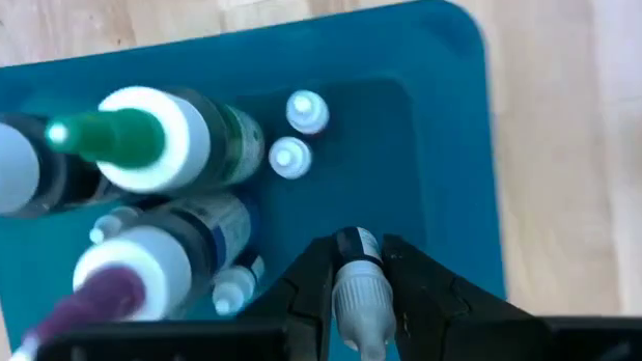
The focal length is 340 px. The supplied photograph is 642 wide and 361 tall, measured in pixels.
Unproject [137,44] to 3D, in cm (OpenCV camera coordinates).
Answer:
(-8.3, -6.2, 15.2)

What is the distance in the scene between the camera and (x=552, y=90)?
0.141 m

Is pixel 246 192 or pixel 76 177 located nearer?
pixel 76 177

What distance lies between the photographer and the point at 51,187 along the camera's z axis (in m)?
0.106

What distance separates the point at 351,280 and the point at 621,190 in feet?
0.460

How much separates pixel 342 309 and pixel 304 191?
0.261 feet

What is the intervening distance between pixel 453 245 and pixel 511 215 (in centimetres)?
3.0

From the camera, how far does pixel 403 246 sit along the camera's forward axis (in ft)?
0.308

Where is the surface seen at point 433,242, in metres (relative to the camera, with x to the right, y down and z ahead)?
(0.051, 0.028, 0.152)

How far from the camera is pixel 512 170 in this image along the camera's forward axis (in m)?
0.148

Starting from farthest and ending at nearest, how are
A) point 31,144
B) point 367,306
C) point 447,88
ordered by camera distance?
point 447,88 → point 31,144 → point 367,306

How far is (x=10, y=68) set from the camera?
0.151 m

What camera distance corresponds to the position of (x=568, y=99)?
5.54 inches

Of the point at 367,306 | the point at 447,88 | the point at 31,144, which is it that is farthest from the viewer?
the point at 447,88

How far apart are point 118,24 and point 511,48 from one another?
0.569 ft

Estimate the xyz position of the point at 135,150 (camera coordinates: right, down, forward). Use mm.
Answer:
(-46, -7, 84)

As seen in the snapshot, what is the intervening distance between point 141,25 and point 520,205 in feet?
0.622

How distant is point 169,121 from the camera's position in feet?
0.297

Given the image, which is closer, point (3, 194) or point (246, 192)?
point (3, 194)

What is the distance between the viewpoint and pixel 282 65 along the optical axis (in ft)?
0.477

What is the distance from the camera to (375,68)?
144mm

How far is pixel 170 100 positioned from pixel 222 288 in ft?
0.261

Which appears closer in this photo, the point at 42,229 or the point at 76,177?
the point at 76,177
